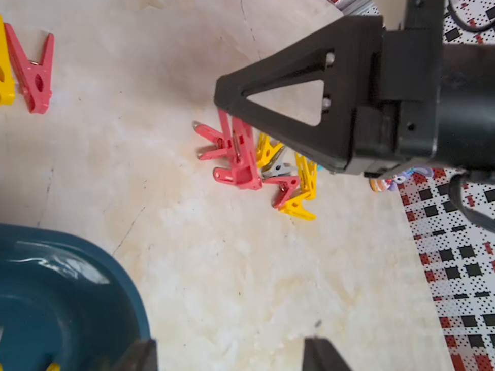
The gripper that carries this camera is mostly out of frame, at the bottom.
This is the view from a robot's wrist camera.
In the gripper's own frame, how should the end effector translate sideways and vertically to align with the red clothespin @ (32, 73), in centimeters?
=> left by 12.2 / up by 3.9
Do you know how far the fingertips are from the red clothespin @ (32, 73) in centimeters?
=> 19.9
